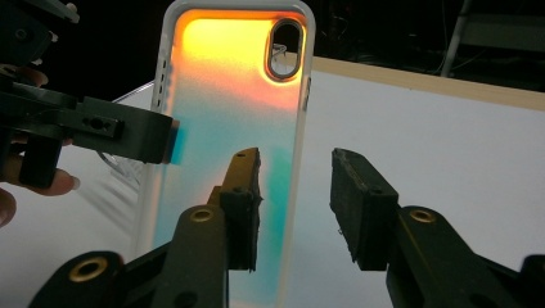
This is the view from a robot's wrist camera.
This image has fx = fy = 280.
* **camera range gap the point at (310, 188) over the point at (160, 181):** 13.7 cm
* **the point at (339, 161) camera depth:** 9.4 cm
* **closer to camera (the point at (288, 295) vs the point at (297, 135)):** the point at (297, 135)
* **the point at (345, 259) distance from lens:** 21.9 cm
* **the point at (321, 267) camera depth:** 21.6 cm
